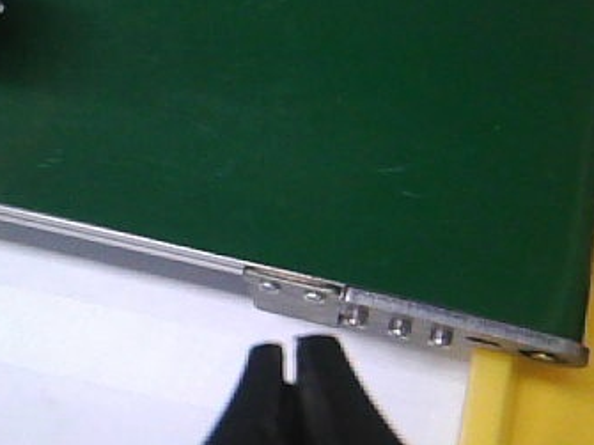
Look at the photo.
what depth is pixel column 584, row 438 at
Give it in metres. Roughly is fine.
0.34
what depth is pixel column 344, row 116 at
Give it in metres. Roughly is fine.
0.30
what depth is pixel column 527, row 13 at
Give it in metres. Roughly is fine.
0.31
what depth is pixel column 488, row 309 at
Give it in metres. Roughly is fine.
0.28
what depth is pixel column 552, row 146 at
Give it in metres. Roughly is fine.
0.30
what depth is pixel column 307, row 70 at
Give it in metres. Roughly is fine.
0.31
